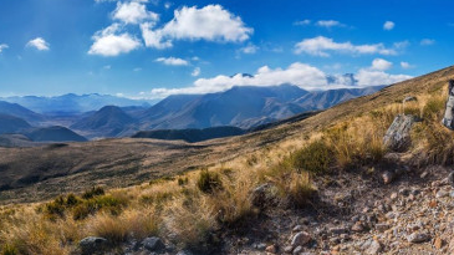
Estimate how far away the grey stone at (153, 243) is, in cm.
525.6
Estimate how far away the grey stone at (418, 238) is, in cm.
469.5
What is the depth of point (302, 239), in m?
5.422
